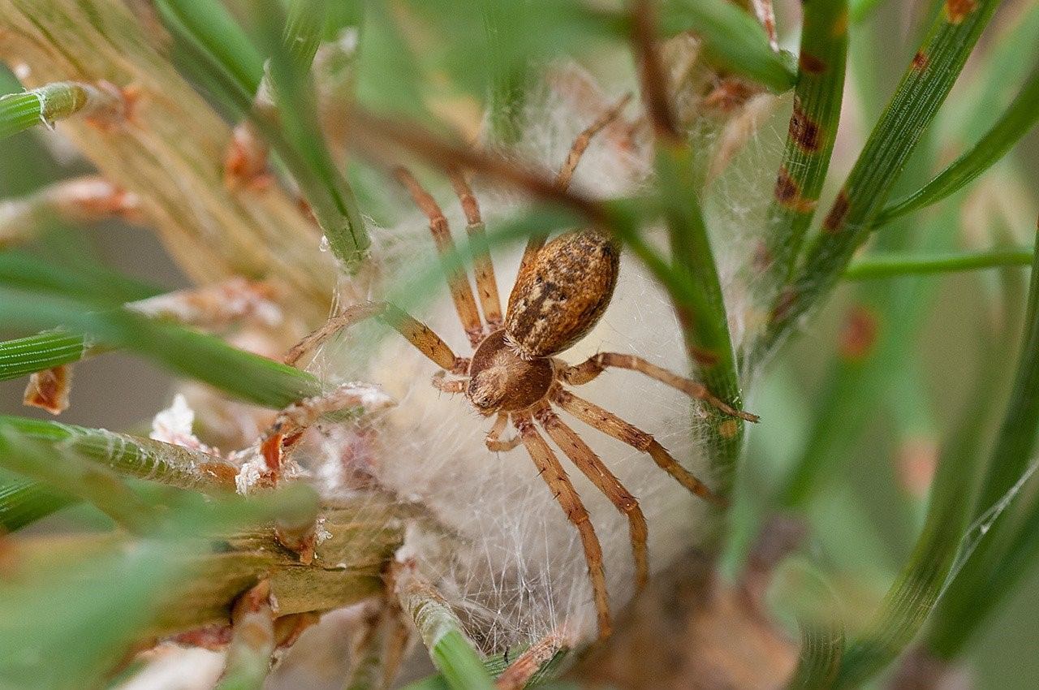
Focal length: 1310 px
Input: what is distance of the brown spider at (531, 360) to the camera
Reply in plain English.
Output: 4.1 cm or so.
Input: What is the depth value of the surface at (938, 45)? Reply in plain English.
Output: The surface at (938, 45) sits about 2.6 cm away.
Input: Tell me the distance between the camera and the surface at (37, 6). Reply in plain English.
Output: Estimated at 3.0 cm.
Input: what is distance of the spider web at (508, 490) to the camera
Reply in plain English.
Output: Its depth is about 3.6 cm.
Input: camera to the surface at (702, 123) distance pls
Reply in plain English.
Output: Roughly 3.3 cm from the viewpoint.
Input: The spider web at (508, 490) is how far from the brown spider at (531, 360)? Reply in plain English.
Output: roughly 0.7 cm
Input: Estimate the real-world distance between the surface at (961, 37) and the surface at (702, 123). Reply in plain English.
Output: Roughly 0.9 cm in a straight line.
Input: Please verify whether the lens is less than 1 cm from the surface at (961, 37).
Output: No
